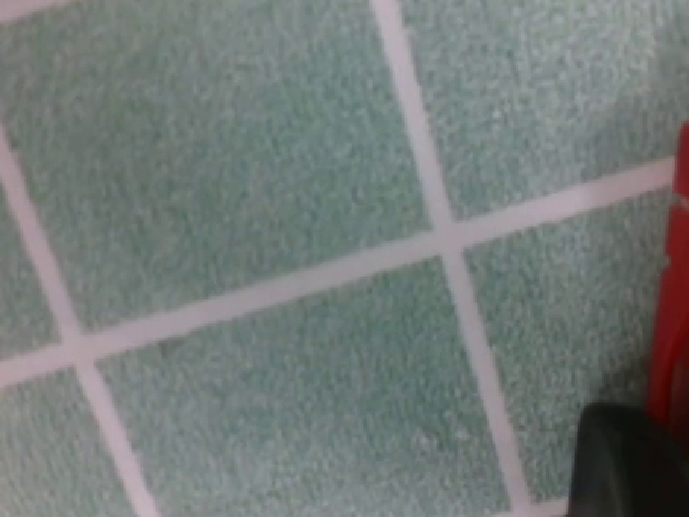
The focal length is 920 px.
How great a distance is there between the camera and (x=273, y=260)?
0.364 ft

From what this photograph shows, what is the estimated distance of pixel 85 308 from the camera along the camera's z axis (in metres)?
0.112

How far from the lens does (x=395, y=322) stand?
114mm

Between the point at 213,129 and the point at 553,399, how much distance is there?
5.4cm

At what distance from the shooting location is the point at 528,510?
0.122m

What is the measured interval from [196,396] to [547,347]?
0.044 m

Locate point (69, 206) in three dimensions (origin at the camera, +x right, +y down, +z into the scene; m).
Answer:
(-0.033, -0.006, 0.109)

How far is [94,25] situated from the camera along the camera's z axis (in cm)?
10.5

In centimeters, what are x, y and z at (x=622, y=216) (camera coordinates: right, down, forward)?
(3.4, -0.5, 11.2)

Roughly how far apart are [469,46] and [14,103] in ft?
0.173

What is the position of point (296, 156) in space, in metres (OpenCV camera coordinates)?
(-0.006, -0.012, 0.108)

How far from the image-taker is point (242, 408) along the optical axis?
0.376 feet

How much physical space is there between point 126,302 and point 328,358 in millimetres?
26

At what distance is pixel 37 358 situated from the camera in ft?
0.371

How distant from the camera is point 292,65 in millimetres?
106

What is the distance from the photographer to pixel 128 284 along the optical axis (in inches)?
4.37

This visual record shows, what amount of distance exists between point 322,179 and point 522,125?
25 millimetres
